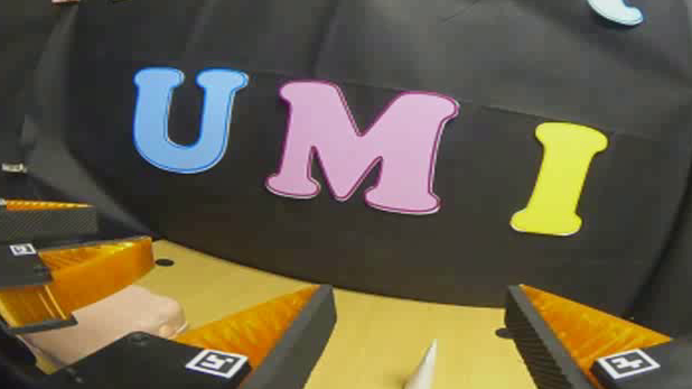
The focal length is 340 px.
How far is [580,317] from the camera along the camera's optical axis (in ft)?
0.306

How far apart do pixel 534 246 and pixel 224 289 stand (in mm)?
736

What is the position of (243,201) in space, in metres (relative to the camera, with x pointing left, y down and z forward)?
(0.248, 0.020, 0.782)

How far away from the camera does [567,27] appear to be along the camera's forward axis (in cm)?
51.7

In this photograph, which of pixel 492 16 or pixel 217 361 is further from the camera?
pixel 492 16

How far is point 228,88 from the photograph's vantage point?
28.00 inches

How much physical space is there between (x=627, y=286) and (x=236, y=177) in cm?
104.7

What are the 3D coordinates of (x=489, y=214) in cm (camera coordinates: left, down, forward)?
(-29.8, 5.1, 66.5)

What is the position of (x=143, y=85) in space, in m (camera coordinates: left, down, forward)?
(0.594, -0.319, 0.755)

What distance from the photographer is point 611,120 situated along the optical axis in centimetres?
54.3

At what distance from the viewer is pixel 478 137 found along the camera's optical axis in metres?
0.629

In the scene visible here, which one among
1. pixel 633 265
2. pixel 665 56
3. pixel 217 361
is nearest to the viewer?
pixel 217 361

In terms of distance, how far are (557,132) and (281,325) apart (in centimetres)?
68.1

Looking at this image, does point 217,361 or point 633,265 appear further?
point 633,265

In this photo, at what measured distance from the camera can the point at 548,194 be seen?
62.4 centimetres

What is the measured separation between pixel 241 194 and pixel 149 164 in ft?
1.080

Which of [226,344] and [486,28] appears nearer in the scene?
[226,344]

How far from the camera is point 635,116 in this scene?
52.2cm

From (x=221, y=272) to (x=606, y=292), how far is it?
1013 millimetres

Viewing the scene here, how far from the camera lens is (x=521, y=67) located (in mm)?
570

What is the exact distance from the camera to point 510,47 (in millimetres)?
565

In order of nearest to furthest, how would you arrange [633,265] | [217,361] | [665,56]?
[217,361] → [665,56] → [633,265]

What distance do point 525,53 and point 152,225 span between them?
110.1 centimetres
